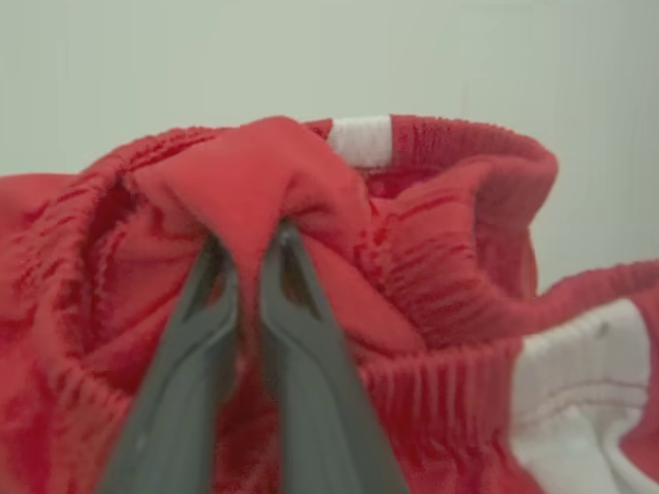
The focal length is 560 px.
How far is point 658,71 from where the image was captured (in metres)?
0.587

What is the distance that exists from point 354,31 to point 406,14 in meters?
0.054

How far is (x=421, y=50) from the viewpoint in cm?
49.9

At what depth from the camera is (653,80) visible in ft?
1.930

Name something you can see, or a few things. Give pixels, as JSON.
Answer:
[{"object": "garment", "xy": [458, 324]}]

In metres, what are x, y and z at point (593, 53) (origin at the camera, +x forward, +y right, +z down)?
(0.561, 0.249, -0.186)

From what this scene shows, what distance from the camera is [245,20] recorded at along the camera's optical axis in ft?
1.369

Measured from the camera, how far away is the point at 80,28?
0.358 metres

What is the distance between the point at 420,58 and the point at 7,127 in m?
0.345

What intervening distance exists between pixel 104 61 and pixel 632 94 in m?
0.502

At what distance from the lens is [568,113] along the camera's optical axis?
56.7 cm

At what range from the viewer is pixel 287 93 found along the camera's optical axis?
1.454ft

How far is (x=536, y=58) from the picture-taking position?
0.544 meters

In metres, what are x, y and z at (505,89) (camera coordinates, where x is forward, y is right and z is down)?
(0.539, 0.161, -0.147)
